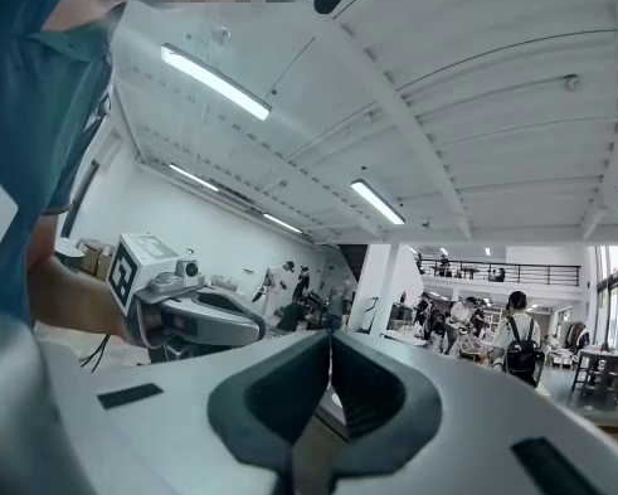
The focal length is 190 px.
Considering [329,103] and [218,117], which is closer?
[329,103]

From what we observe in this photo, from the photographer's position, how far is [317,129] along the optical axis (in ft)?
6.17

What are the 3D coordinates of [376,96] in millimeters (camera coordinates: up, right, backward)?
(1096, 463, -1093)

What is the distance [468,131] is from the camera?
1.15m

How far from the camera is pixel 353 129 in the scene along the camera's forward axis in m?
1.72

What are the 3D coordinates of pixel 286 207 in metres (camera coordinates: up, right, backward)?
(0.966, -0.554, -4.531)

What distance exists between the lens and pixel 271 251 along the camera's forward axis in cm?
545.4

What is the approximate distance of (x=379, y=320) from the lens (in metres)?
3.51

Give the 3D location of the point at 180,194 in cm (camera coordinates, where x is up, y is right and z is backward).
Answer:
(135.4, -340.0, -450.6)

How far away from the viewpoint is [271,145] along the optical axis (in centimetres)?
245.4

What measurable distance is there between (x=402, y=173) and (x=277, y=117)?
161.9cm

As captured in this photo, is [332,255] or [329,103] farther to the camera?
[332,255]

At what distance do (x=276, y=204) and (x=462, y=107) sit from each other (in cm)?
394.7

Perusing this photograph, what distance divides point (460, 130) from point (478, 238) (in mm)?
2177

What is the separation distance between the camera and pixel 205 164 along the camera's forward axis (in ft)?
11.82

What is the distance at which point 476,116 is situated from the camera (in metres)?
0.99

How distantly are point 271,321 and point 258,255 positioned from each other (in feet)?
6.69

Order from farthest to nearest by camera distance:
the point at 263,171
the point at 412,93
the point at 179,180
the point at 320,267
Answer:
1. the point at 320,267
2. the point at 179,180
3. the point at 263,171
4. the point at 412,93

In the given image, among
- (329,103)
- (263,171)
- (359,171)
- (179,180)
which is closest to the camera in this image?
(329,103)

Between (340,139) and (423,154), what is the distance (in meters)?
0.92

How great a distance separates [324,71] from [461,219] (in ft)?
8.14

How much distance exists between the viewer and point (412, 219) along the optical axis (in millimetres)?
3144

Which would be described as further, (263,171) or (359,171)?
(263,171)
